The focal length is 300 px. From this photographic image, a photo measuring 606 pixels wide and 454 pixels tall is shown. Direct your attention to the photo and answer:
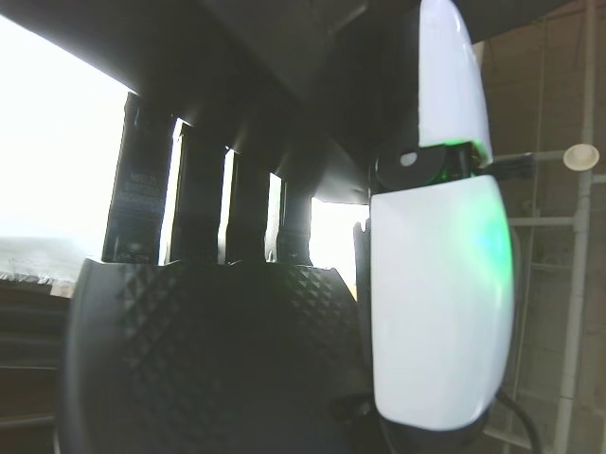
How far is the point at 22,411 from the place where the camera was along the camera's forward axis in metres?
0.371

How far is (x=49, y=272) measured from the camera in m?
0.306

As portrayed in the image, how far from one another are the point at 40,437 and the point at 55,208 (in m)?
0.352

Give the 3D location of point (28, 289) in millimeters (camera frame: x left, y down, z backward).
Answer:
(284, 47, -296)

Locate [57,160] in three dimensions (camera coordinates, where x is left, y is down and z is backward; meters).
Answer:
(0.249, -0.085, -0.292)

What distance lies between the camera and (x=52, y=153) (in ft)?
0.943

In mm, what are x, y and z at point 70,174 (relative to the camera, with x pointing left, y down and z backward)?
(243, -72, -302)

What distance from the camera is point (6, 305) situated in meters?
0.286

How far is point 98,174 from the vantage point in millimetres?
321

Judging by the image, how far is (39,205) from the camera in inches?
11.37

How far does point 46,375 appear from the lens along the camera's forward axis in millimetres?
362

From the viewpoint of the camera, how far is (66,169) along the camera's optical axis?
0.981 feet

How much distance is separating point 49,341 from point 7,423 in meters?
0.152

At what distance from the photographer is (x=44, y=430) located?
40.3cm

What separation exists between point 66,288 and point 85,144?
0.159 metres
